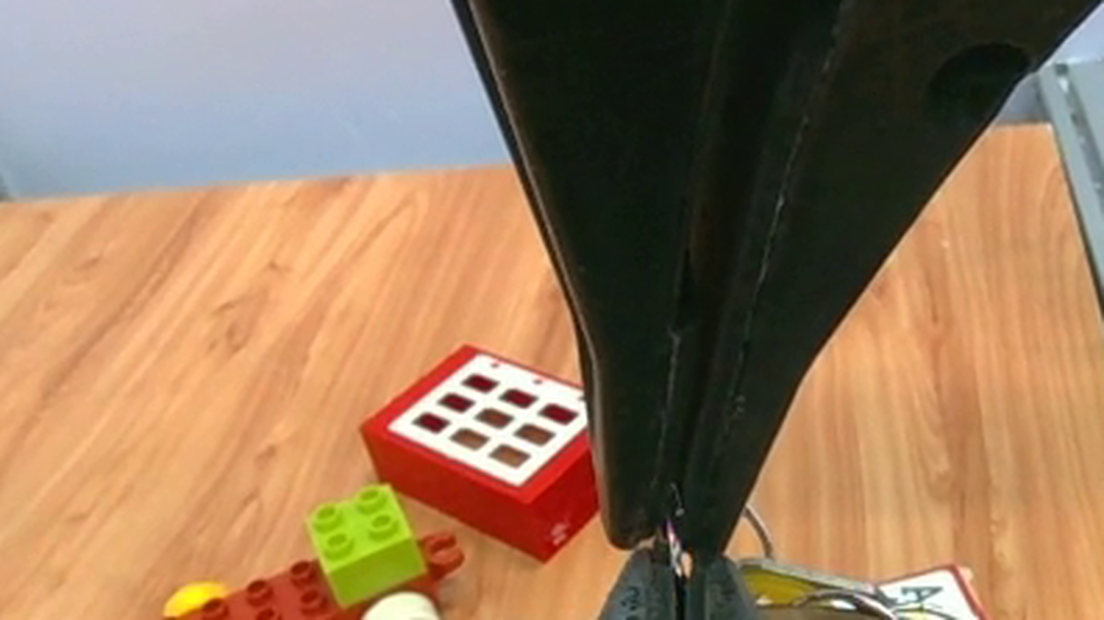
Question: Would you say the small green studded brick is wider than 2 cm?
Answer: yep

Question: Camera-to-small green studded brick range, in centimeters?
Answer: 41.1

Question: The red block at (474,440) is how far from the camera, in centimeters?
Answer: 47.0

